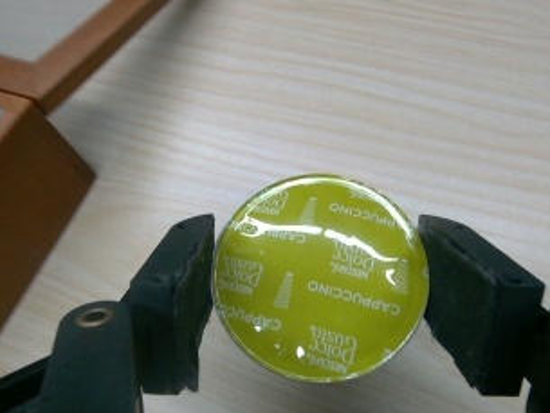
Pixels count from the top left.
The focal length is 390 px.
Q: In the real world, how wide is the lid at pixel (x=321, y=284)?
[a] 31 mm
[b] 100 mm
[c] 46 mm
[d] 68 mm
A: c
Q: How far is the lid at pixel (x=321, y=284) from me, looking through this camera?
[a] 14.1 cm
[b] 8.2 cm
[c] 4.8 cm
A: b
